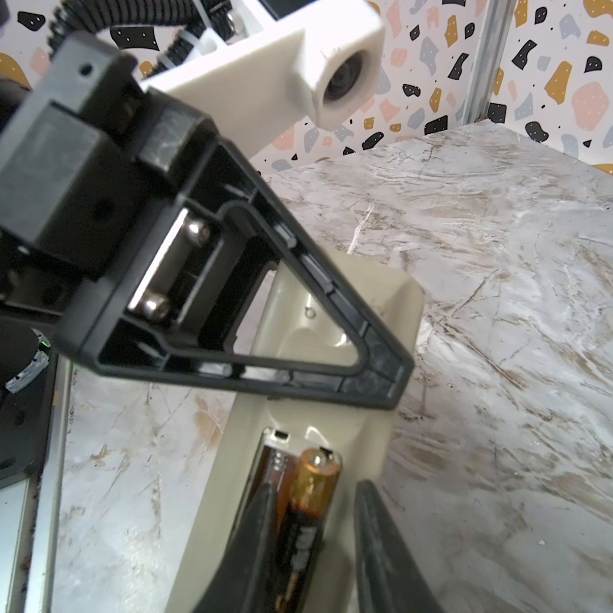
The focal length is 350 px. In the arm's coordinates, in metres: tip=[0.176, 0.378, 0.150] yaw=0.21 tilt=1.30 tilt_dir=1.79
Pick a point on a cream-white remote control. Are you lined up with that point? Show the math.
Cream-white remote control: pixel (359, 432)
Spot straight below the gripper: (312, 499)
Offset right in the image ~ 0.014 m
Offset up in the image ~ 0.013 m
Image right, in the arm's axes = (cos(yaw), sin(yaw)) = (cos(0.21), sin(0.21)) = (0.978, 0.208)
Image up, in the arm's axes = (-sin(yaw), cos(yaw)) = (-0.208, 0.978)
Move = offset right * image right + offset up * image up = 0.014 * (0.978, 0.208) + 0.013 * (-0.208, 0.978) = (0.011, 0.016) m
New position = tip + move = (0.176, 0.378) + (0.011, 0.016) = (0.187, 0.394) m
Length of the move = sqrt(0.011**2 + 0.016**2) = 0.019 m
Lined up (within 0.02 m)? 0.019 < 0.02, so yes
